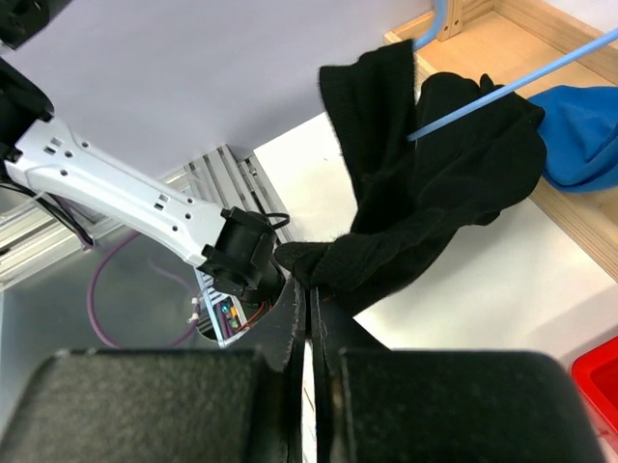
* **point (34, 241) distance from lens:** 651 millimeters
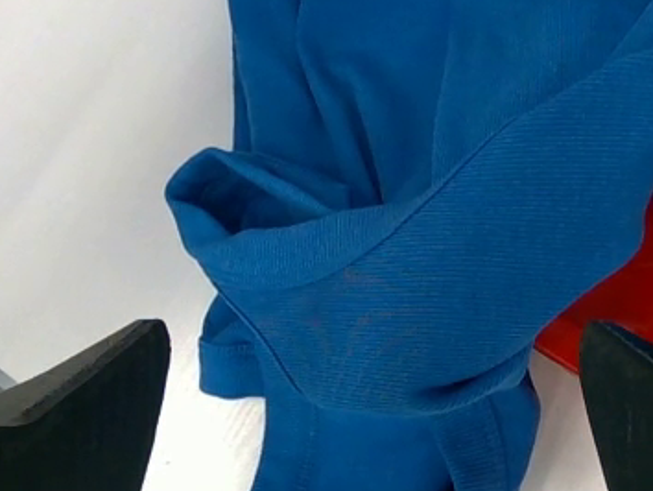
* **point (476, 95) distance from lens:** 258 millimeters
